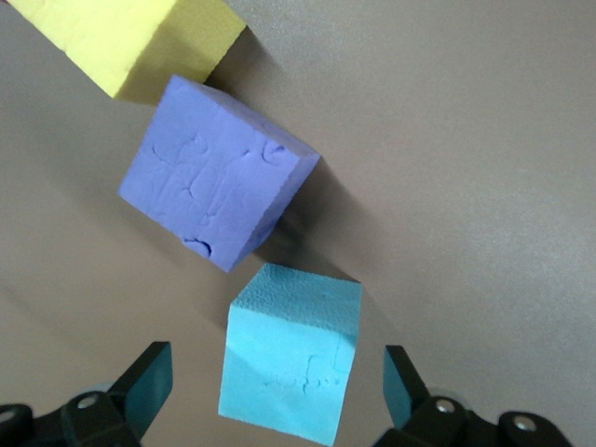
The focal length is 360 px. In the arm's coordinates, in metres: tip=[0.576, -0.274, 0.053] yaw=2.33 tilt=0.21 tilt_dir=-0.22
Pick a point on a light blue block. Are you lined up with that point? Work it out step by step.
Light blue block: pixel (291, 364)
Spot straight below the gripper: (279, 362)
Error right in the picture ~ 0.006 m
Error up in the picture ~ -0.001 m
Picture right, in the arm's axes = (cos(yaw), sin(yaw)) = (cos(2.33), sin(2.33)) = (-0.688, 0.725)
Picture up, in the arm's axes = (-sin(yaw), cos(yaw)) = (-0.725, -0.688)
Move = error right * picture right + error up * picture up = 0.006 * (-0.688, 0.725) + (-0.001) * (-0.725, -0.688) = (-0.003, 0.005) m
Goal = tip + move = (0.576, -0.274) + (-0.003, 0.005) = (0.573, -0.269) m
Distance to move = sqrt((-0.003)**2 + 0.005**2) = 0.006 m
Lined up (within 0.02 m)? 0.006 < 0.02, so yes
